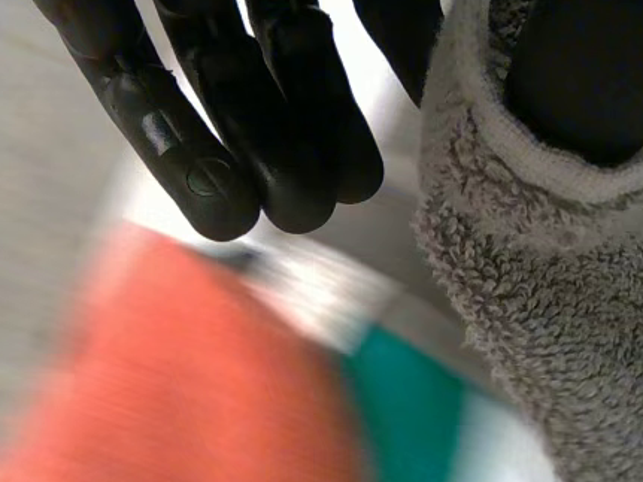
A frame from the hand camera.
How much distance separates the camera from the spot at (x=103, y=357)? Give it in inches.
9.3 inches

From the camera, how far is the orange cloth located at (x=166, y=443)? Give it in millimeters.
226 millimeters

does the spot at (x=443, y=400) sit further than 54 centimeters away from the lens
No

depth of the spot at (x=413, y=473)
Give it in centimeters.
23.7 centimeters

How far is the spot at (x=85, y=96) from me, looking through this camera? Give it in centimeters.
60.6 centimeters

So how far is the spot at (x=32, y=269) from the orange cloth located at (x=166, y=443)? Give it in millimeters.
459 millimeters

